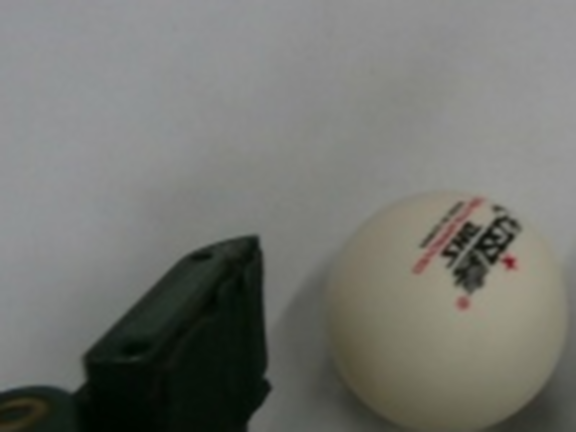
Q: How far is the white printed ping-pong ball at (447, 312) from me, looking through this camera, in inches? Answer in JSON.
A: {"value_in": 3.4}
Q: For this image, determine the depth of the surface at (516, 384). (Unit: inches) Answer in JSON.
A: {"value_in": 3.5}
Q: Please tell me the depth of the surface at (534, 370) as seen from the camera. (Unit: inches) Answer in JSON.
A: {"value_in": 3.5}
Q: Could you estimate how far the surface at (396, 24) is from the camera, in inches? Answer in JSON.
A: {"value_in": 5.9}
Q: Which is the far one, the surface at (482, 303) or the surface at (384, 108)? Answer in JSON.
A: {"value": "surface at (384, 108)"}
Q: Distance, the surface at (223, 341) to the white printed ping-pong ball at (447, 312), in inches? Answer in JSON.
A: {"value_in": 1.2}
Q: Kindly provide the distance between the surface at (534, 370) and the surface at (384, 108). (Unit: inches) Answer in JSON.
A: {"value_in": 2.9}
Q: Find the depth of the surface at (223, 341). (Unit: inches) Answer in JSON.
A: {"value_in": 3.2}
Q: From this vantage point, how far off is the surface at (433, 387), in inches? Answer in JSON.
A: {"value_in": 3.5}
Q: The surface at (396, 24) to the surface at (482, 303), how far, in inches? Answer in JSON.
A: {"value_in": 3.4}
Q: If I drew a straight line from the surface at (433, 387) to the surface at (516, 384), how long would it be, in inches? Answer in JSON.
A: {"value_in": 0.5}
